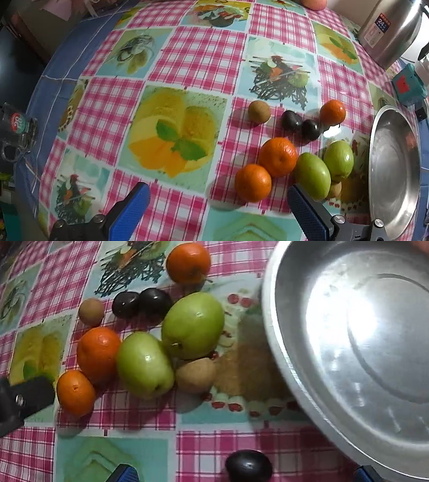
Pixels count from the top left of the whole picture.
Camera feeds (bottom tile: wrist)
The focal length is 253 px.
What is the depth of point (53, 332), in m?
0.211
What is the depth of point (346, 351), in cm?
16.8
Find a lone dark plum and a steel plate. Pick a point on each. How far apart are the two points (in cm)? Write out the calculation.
Lone dark plum: pixel (248, 476), depth ≈ 13.7 cm
Steel plate: pixel (392, 341), depth ≈ 16.5 cm
Offset in the image plane ≈ 14.0 cm
Depth offset = 16.5 - 13.7 = 2.8 cm
Total distance = √(offset in the image plane² + depth offset²) = √(14.0² + 2.8²) = 14.3 cm
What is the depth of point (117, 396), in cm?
18.2
